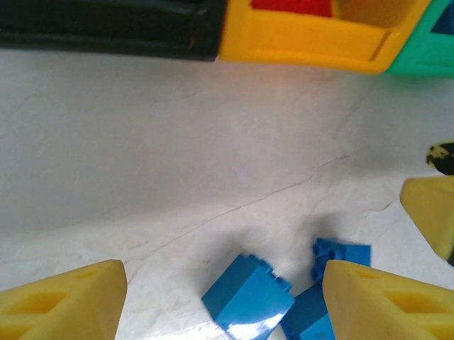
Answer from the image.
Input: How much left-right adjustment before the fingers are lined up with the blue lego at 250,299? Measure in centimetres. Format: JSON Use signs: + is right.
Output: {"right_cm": 1.4}
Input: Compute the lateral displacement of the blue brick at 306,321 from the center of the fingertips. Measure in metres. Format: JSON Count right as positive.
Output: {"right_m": 0.049}
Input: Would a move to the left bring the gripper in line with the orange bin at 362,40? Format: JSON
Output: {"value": false}
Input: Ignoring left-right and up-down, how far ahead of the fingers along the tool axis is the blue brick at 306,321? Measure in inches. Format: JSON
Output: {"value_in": 1.5}
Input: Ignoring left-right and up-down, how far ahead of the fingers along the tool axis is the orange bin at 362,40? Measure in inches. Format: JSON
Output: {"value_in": 4.8}
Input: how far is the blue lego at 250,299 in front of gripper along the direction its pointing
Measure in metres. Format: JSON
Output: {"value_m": 0.036}
